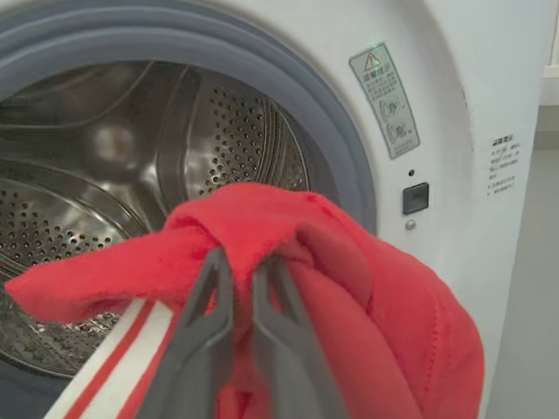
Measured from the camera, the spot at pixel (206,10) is 9 in away.
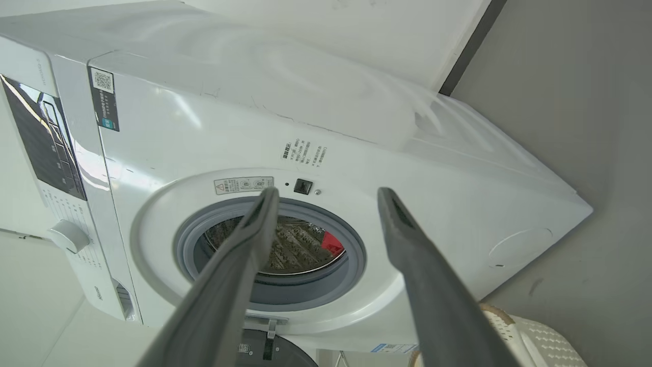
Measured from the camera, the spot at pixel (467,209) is 15 in away.
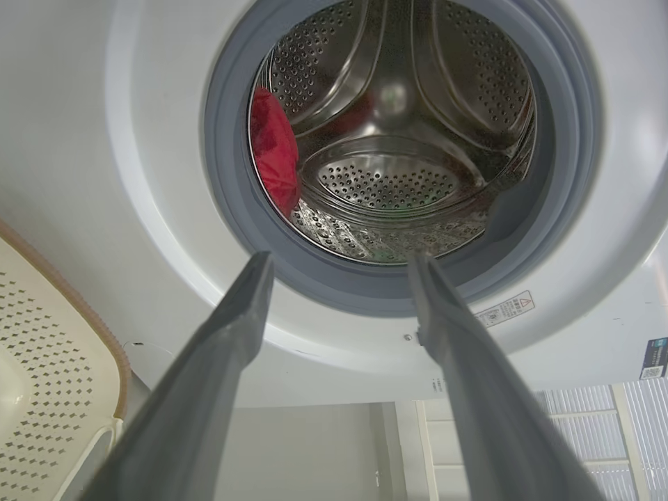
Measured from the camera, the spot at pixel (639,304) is 12 in away.
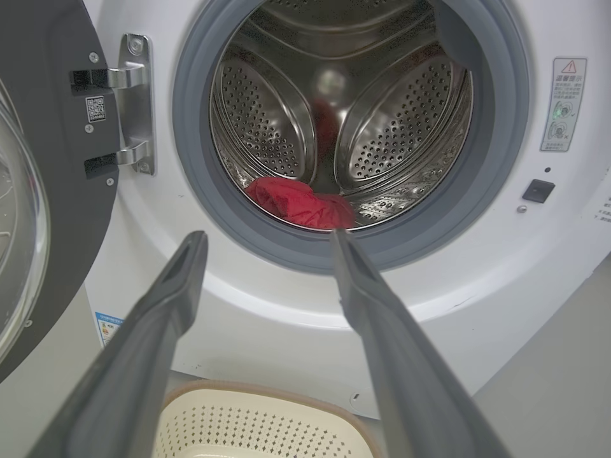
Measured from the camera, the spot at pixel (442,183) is 15 in away.
